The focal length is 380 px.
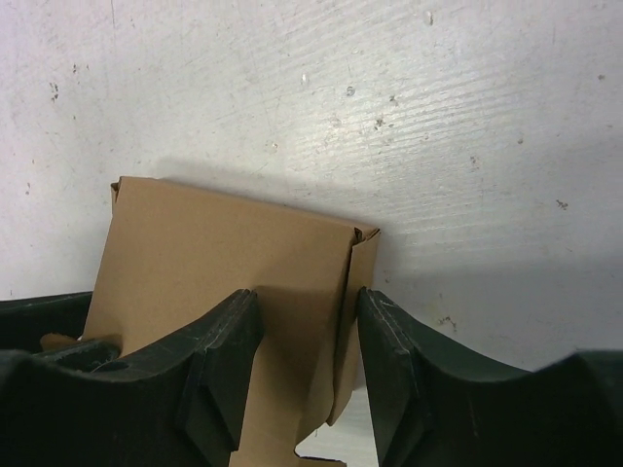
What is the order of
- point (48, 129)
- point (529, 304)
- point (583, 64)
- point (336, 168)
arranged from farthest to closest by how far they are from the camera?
point (48, 129) > point (336, 168) > point (529, 304) > point (583, 64)

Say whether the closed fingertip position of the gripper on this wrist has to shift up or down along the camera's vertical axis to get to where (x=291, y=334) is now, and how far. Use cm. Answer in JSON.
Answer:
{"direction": "down", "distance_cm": 1.9}

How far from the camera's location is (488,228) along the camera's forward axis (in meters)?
0.14

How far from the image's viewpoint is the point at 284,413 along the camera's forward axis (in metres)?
0.14

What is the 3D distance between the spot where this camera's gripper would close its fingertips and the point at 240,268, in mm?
26

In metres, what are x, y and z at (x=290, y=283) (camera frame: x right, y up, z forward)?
(-0.007, -0.019, 0.145)

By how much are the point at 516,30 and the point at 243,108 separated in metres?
0.11

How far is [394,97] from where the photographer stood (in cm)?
14.7

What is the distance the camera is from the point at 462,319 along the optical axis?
151mm

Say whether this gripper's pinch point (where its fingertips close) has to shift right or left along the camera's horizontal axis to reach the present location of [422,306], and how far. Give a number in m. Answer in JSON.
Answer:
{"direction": "right", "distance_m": 0.050}

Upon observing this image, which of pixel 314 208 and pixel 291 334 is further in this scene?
pixel 314 208

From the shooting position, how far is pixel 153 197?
0.18 meters

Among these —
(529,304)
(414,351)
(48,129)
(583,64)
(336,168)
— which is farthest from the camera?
(48,129)

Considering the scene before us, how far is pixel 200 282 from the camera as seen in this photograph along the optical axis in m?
0.16

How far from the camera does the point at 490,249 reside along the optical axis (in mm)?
141

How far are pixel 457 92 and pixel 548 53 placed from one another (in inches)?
1.15

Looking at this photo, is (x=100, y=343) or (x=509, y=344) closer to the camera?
(x=509, y=344)

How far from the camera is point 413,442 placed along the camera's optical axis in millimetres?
73

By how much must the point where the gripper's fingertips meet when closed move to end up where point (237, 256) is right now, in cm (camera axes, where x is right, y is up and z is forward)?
(-2.6, 0.9, 0.6)

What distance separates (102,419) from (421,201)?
0.423 ft

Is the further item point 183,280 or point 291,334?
point 183,280

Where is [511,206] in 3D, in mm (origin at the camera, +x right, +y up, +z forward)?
(72, 9, 136)

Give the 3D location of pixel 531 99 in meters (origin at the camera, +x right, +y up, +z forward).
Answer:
(0.074, 0.044, 0.127)

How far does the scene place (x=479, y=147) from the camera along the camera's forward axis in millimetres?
137

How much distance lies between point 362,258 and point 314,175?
0.147 feet

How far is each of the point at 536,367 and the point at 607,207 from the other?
6.3 cm

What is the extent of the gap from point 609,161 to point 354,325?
10.3 centimetres
